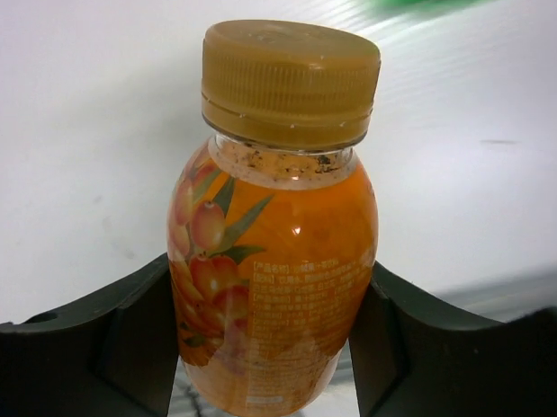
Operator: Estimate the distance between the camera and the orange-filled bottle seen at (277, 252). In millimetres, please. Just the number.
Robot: 84
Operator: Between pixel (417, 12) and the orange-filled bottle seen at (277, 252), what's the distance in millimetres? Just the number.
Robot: 218
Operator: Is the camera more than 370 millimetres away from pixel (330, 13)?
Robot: no
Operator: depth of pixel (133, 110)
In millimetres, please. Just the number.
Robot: 254
